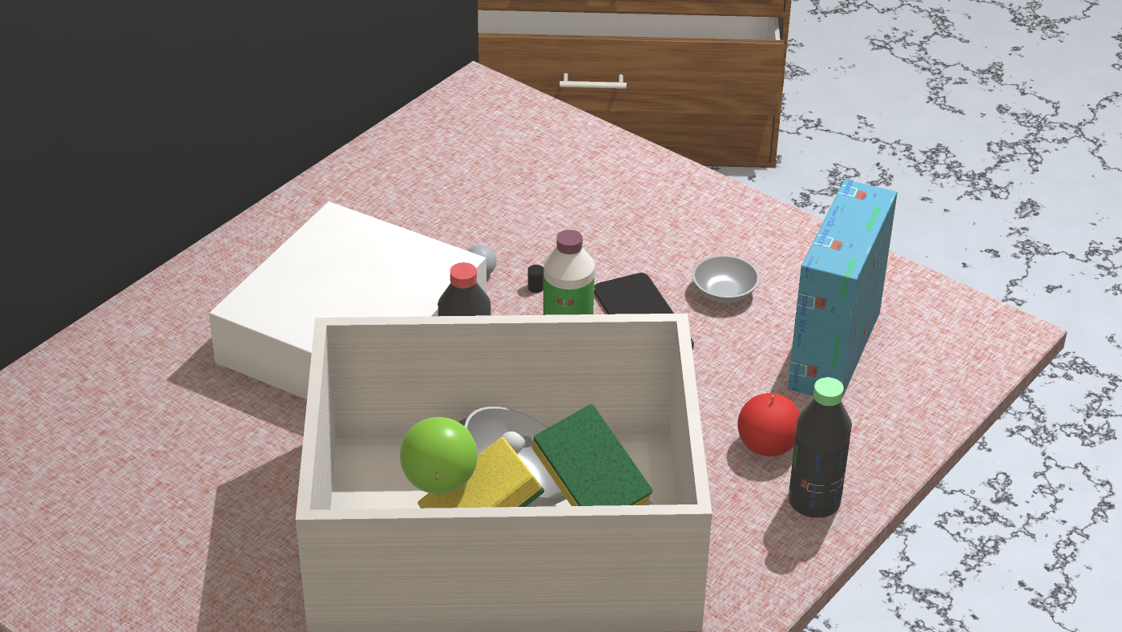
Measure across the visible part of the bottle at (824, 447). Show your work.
True size ≈ 5.7 cm
Opposite edges: (794, 443), (848, 451)
Apparent size = sqrt((848 - 794)^2 + (451 - 443)^2) = 55 px
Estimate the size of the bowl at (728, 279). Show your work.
True size ≈ 8.0 cm
Opposite edges: (693, 279), (759, 279)
Apparent size = 759 - 693 = 66 px
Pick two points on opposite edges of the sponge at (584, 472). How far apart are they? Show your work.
True size ≈ 7.9 cm
Opposite edges: (560, 489), (622, 447)
Apparent size = sqrt((622 - 560)^2 + (489 - 447)^2) = 75 px
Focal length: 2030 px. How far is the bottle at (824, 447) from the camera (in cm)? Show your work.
Distance = focal length * true size / apparent size = 2030 * 5.7 / 55 = 210.4 cm
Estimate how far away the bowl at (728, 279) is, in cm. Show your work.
Distance = focal length * true size / apparent size = 2030 * 8.0 / 66 = 246.1 cm
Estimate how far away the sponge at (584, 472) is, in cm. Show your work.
Distance = focal length * true size / apparent size = 2030 * 7.9 / 75 = 213.8 cm
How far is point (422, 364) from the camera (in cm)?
220.1
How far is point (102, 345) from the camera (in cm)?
239.1
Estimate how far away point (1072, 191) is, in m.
3.81
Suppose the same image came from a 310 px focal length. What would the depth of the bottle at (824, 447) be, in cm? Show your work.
Distance = focal length * true size / apparent size = 310 * 5.7 / 55 = 32.1 cm
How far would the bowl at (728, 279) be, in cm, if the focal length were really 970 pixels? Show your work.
Distance = focal length * true size / apparent size = 970 * 8.0 / 66 = 117.6 cm
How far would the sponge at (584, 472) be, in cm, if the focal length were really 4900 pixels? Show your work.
Distance = focal length * true size / apparent size = 4900 * 7.9 / 75 = 516.1 cm
